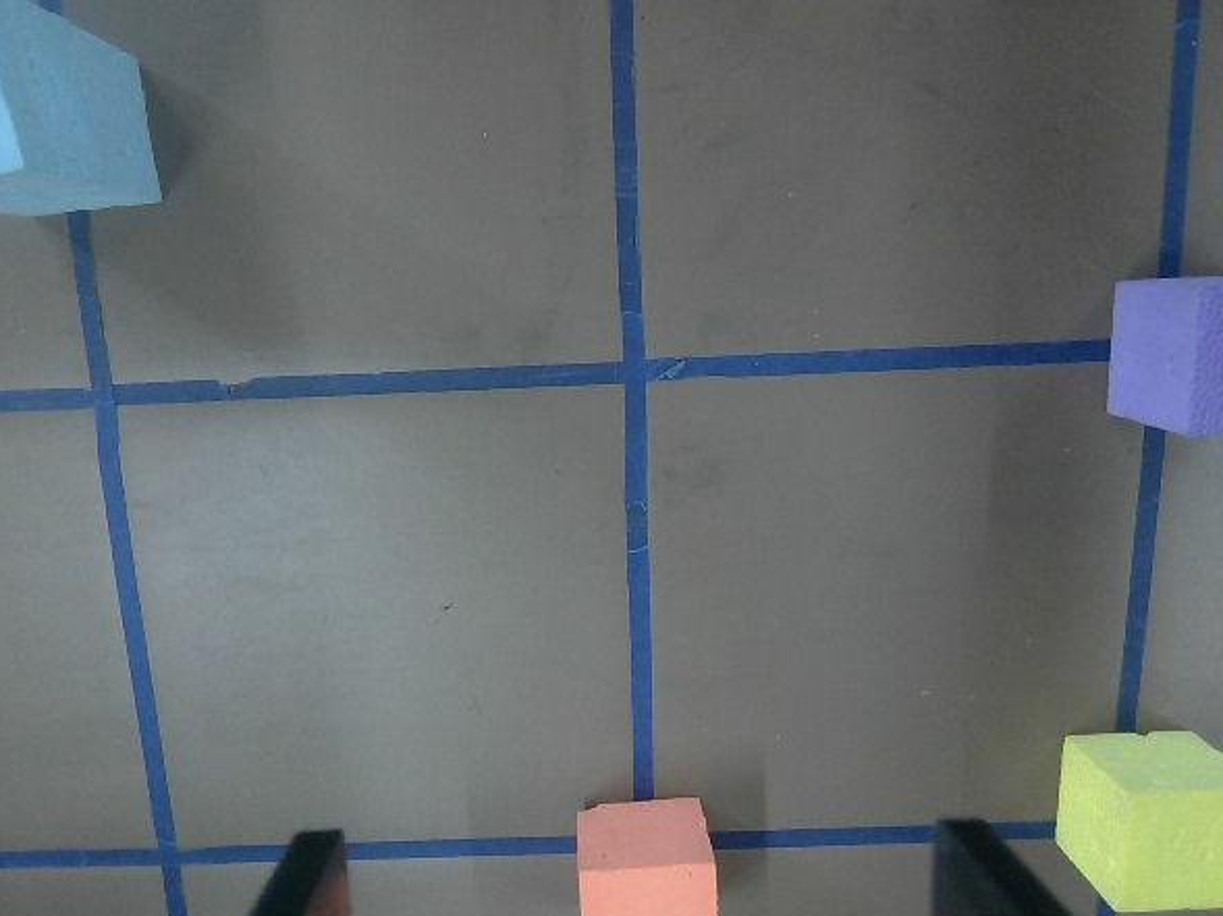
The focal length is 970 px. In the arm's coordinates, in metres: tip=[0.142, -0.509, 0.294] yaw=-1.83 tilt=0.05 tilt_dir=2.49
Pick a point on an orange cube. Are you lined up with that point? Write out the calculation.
Orange cube: at (644, 852)
Going straight down, the gripper lands at: (601, 521)
Gap right in the image ≈ 0.016 m
Gap up in the image ≈ -0.147 m
Image right, in the arm's axes = (cos(yaw), sin(yaw)) = (cos(-1.83), sin(-1.83)) = (-0.256, -0.967)
Image up, in the arm's axes = (-sin(yaw), cos(yaw)) = (0.967, -0.256)
Move = gap right * image right + gap up * image up = 0.016 * (-0.256, -0.967) + (-0.147) * (0.967, -0.256) = (-0.146, 0.022) m
Goal = tip + move = (0.142, -0.509) + (-0.146, 0.022) = (-0.004, -0.487) m
Distance to move = sqrt((-0.146)^2 + 0.022^2) = 0.148 m
Lined up (within 0.02 m)? 0.148 >= 0.02, so no
